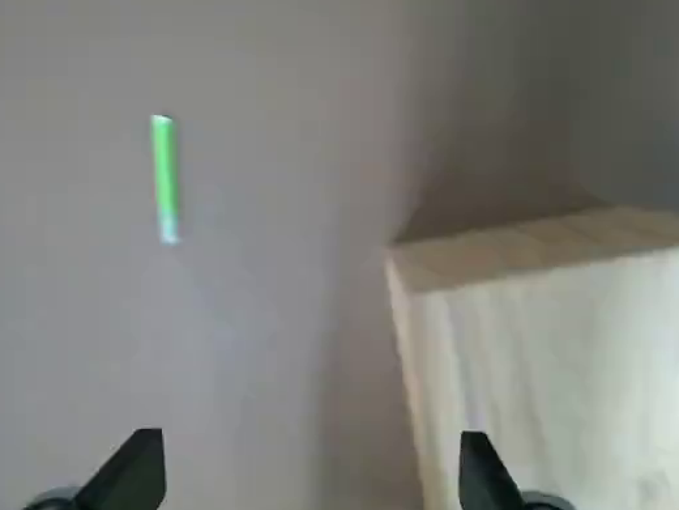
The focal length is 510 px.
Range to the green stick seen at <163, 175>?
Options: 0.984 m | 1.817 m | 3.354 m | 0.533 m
0.533 m
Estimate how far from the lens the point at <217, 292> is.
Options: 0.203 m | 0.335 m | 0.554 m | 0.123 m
0.554 m
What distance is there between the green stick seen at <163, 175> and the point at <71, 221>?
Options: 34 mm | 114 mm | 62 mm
114 mm
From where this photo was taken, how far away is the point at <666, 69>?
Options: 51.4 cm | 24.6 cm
51.4 cm
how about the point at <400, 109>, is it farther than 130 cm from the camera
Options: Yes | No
No
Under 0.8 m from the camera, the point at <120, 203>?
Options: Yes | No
Yes
